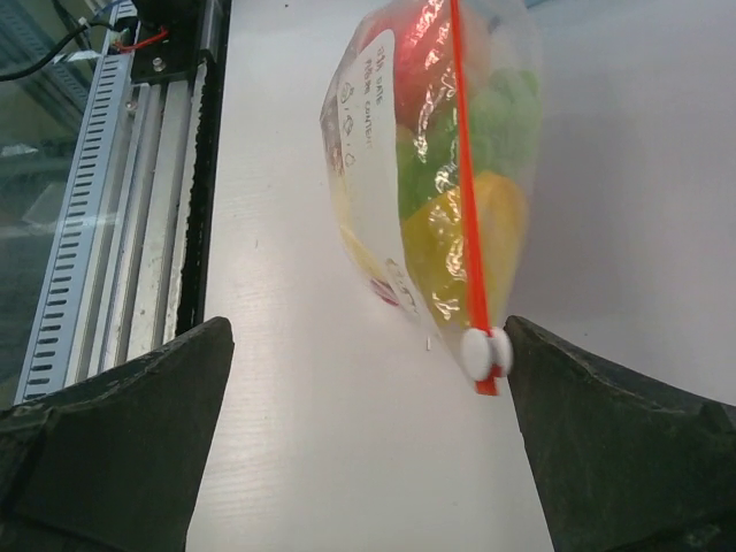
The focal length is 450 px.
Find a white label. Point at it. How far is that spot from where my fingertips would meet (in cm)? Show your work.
Where the fingertips would meet: pixel (366, 326), depth ≈ 14.9 cm
White label: pixel (366, 117), depth ≈ 19.9 cm
Forward = object depth - fingertip depth = 19.9 - 14.9 = 5.0 cm
Right of the fingertips ≈ -0.1 cm
Down from the fingertips ≈ -8.7 cm
Distance = sqrt(forward^2 + right^2 + down^2) = sqrt(5.0^2 + (-0.1)^2 + (-8.7)^2) = 10.0 cm
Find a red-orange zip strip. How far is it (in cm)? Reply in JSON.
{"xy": [472, 235], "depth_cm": 15.6}
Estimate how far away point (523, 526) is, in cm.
28.1
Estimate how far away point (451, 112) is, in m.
0.174
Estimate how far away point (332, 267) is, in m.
0.368
